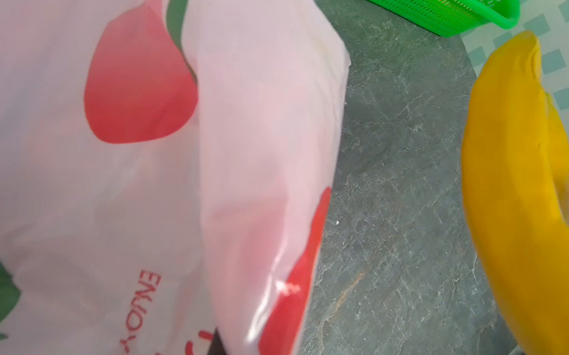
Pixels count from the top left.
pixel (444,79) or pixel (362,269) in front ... Pixel (362,269)
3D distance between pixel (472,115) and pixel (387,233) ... 26 cm
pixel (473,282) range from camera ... 50 cm
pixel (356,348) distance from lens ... 37 cm
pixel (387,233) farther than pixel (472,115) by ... 25 cm
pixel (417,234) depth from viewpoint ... 46 cm
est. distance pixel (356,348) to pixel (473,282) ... 23 cm
